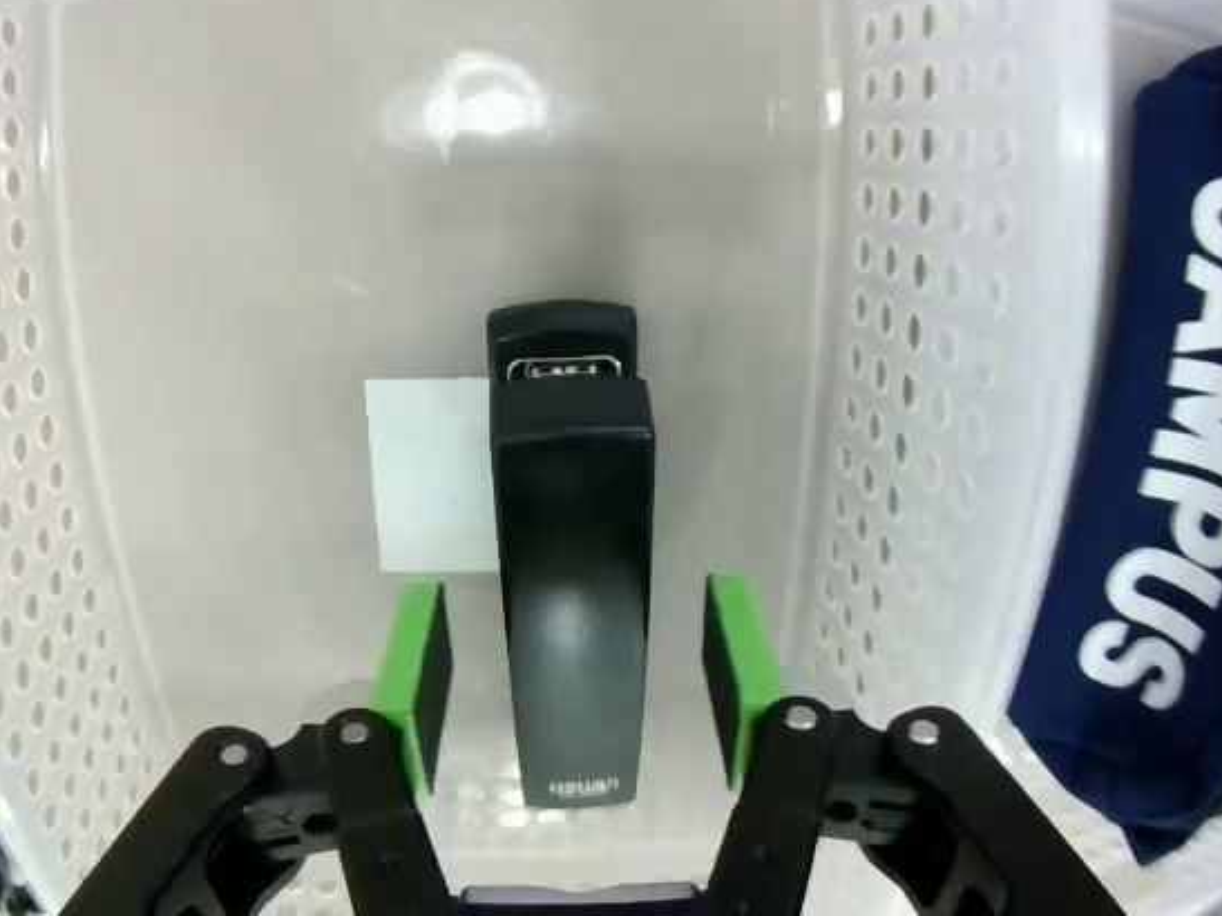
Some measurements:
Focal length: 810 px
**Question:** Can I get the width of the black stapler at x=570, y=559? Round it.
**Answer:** approximately 3 centimeters

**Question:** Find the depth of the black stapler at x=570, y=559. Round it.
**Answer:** approximately 14 centimeters

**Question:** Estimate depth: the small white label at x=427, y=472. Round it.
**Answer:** approximately 19 centimeters

